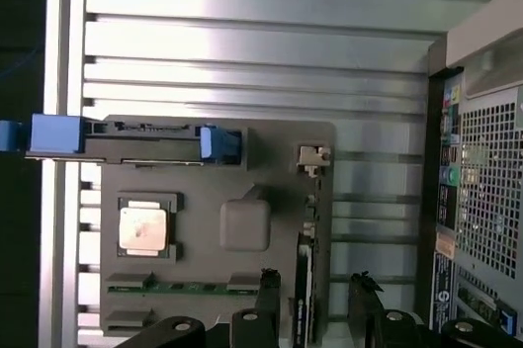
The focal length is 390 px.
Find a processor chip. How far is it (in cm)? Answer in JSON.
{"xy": [141, 225], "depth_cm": 34.8}
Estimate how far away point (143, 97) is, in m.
0.37
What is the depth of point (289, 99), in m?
0.37
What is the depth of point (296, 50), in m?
0.37
